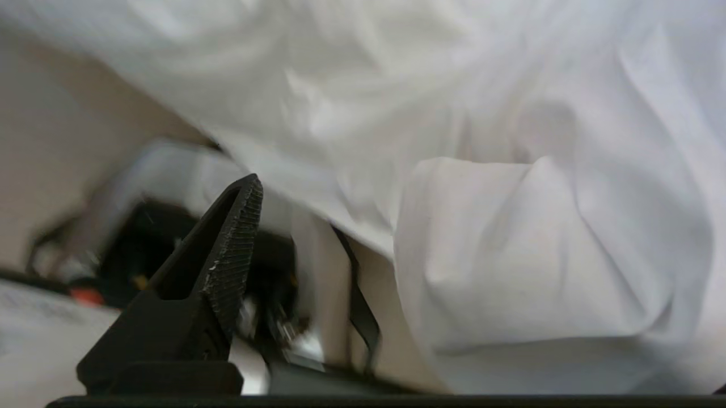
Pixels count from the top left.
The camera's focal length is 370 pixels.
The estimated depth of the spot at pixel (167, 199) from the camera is sixty centimetres.
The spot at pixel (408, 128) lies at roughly thirty centimetres from the camera.
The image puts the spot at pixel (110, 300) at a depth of thirty-two centimetres.
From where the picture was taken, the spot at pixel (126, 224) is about sixty centimetres away.
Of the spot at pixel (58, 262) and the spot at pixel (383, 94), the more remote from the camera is the spot at pixel (58, 262).
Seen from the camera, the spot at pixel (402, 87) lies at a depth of twenty-nine centimetres.
